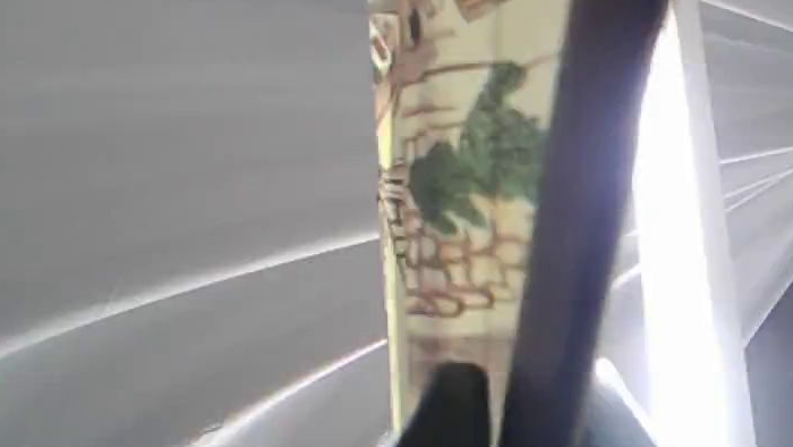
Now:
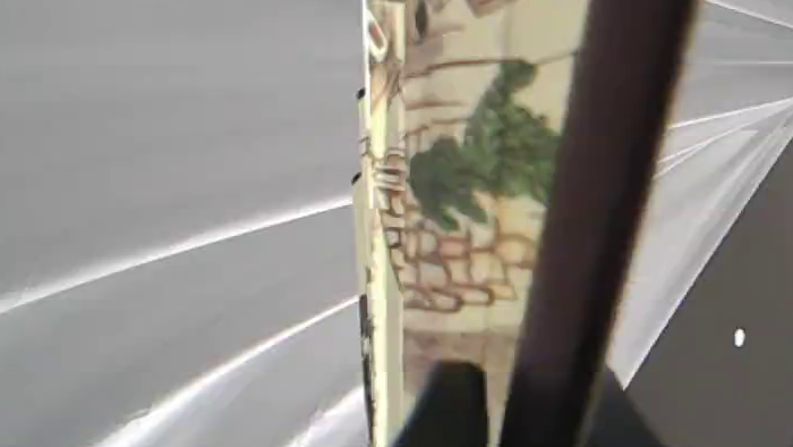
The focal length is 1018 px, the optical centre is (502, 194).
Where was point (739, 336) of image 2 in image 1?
out of view
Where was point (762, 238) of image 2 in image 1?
out of view
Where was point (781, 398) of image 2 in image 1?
out of view
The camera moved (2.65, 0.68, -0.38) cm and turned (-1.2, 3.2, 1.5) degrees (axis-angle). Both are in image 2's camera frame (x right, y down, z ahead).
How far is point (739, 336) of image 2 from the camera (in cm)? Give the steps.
Match in image 1: out of view, so can't triangulate
Depth ≈ 441.8 cm
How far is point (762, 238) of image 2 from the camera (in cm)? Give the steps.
Match in image 1: out of view, so can't triangulate
Depth ≈ 425.7 cm
